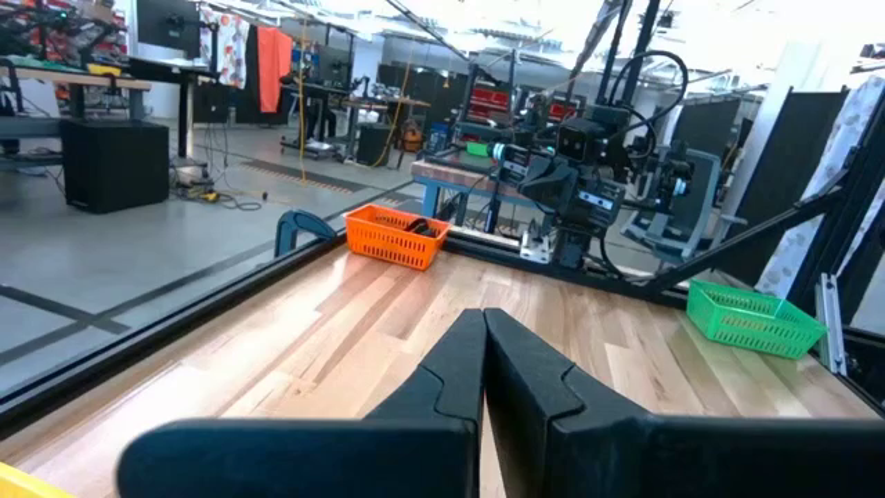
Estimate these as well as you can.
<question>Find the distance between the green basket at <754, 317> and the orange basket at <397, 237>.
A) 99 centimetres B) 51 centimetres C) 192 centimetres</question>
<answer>B)</answer>
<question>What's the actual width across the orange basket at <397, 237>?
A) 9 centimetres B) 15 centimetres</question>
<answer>B)</answer>
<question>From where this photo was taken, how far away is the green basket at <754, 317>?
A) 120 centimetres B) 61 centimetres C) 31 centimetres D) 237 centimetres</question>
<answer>B)</answer>
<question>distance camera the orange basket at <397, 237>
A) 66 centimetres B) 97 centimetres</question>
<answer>A)</answer>
